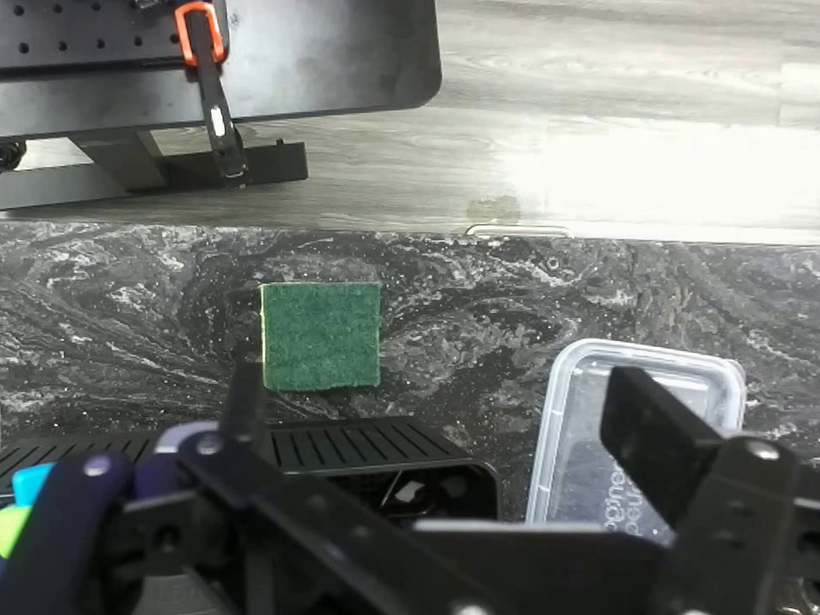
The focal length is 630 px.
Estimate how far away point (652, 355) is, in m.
0.473
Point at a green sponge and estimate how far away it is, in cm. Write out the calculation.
Pixel: (321, 336)
Edges: (260, 336), (378, 336)
Size in pixels = 378 - 260 = 118 px
Actual size ~ 8.2 cm
Distance from the camera = focal length * actual size / size in pixels = 630 * 8.2 / 118 = 43.8 cm
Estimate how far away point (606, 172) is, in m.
1.457
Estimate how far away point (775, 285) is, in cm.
50.4
